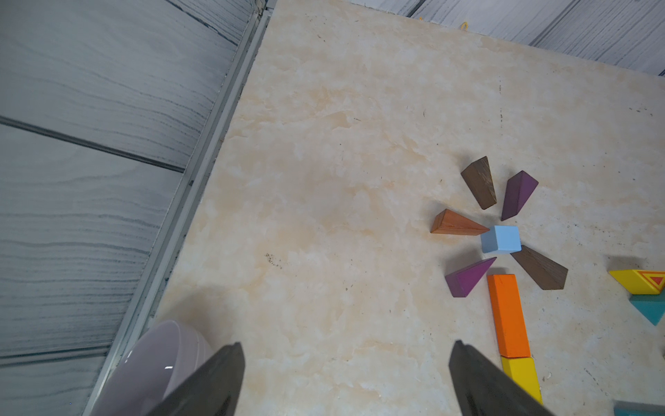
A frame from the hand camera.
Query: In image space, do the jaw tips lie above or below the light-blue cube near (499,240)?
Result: The jaw tips appear below the light-blue cube near (499,240) in the photo.
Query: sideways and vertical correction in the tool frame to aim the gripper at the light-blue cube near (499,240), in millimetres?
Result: Move 194 mm to the right and 60 mm down.
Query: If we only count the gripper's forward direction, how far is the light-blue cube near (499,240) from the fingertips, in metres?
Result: Close to 0.181 m.
